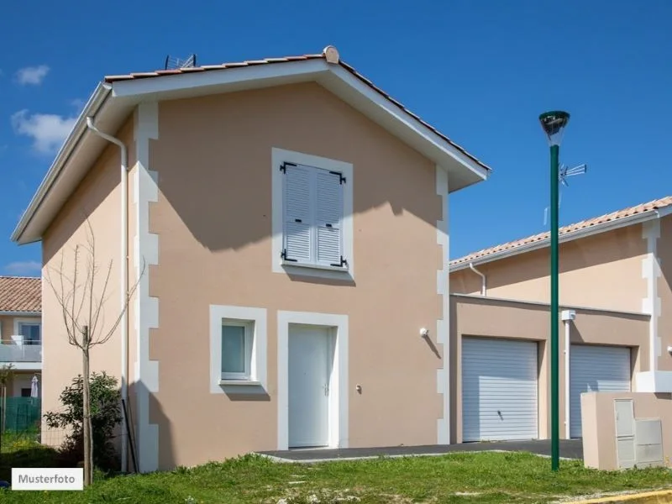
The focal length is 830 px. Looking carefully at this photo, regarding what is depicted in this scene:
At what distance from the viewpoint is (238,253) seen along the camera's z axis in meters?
13.0

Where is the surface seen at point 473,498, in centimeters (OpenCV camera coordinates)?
(149, 267, 898)

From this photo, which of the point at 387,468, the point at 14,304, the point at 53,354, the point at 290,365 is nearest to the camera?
the point at 387,468

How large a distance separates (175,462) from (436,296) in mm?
5924

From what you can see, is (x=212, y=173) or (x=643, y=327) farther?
(x=643, y=327)

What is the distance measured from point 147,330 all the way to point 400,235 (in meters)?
5.23

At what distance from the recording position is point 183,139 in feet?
41.7

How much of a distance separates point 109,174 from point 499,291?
11759mm

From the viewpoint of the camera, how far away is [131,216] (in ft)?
40.8

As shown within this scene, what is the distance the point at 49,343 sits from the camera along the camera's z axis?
18.6 metres

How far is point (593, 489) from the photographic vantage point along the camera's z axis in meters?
9.77

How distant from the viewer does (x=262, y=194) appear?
1348cm

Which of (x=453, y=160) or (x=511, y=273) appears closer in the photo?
(x=453, y=160)

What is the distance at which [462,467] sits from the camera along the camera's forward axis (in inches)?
451

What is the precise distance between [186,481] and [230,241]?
157 inches

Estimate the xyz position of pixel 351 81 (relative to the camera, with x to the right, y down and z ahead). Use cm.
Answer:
(27, -295, 1436)

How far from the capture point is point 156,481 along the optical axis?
10.4 m

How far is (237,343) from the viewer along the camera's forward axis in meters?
13.1

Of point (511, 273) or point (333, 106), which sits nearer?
point (333, 106)

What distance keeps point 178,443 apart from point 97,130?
487 centimetres

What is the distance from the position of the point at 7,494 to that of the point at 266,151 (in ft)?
21.7

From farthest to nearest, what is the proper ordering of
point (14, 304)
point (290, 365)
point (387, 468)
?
1. point (14, 304)
2. point (290, 365)
3. point (387, 468)

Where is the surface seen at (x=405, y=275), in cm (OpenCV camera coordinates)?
(126, 42, 1505)
